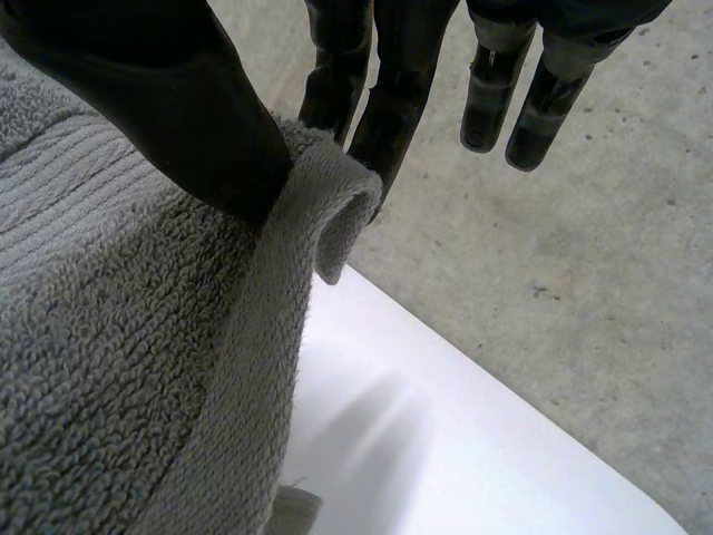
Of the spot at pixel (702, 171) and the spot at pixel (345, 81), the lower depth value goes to the spot at pixel (345, 81).
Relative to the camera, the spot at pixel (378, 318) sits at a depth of 17.4 inches.
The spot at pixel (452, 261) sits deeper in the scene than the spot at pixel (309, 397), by 9.5 inches.
